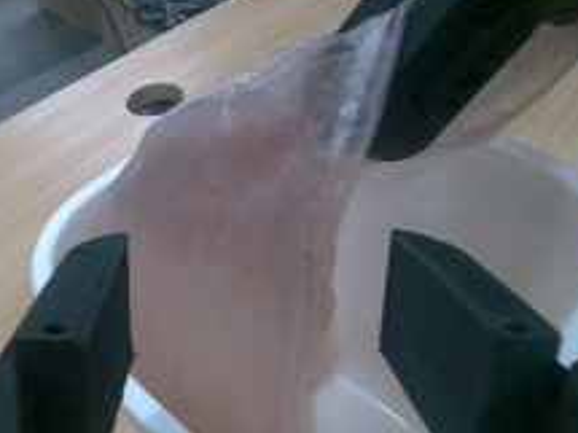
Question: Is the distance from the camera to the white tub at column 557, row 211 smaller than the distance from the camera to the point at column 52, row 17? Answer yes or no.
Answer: Yes.

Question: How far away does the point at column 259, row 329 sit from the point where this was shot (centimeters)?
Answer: About 13.5 centimeters.

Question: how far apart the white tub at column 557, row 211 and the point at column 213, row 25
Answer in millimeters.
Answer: About 476 millimeters.

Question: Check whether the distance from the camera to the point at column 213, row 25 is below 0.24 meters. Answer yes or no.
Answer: No.

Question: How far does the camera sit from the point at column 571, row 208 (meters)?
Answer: About 0.161 meters.

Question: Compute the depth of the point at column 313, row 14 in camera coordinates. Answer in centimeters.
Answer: About 58.1 centimeters.

